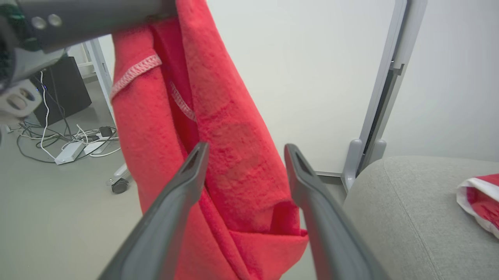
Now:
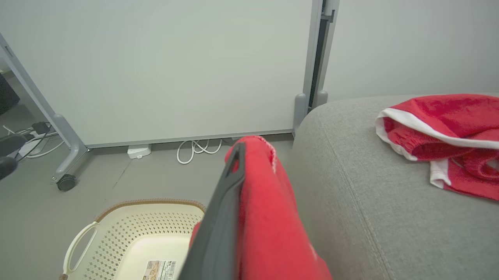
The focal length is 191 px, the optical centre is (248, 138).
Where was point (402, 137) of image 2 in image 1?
[492, 212]
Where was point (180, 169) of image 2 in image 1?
hidden
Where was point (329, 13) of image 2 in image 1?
[398, 66]
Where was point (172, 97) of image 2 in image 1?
hidden
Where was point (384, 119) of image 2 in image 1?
[468, 188]
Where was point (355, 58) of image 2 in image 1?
[421, 112]
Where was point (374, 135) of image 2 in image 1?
[454, 203]
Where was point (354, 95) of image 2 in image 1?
[415, 149]
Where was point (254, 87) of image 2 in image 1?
[309, 127]
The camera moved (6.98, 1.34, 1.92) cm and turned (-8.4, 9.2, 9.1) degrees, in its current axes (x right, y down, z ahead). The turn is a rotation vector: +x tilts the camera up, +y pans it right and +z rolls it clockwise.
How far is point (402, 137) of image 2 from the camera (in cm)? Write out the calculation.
Same point in image 1: (492, 212)
Lens distortion: too large to triangulate
Depth ≈ 25.3 cm
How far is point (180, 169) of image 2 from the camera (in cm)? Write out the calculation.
Same point in image 1: hidden, so can't triangulate
Depth ≈ 76.7 cm
